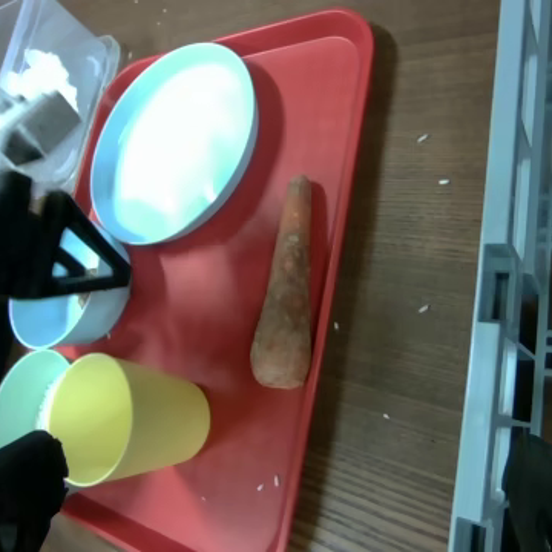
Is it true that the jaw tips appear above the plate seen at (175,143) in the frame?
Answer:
no
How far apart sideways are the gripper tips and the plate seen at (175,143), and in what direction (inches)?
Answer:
left 3.8 in
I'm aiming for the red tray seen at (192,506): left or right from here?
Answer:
left
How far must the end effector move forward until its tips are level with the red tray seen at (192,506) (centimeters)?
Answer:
~16.7 cm
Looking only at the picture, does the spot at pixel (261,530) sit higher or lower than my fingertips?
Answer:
lower
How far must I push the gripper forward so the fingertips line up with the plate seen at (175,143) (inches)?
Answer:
~14.9 in
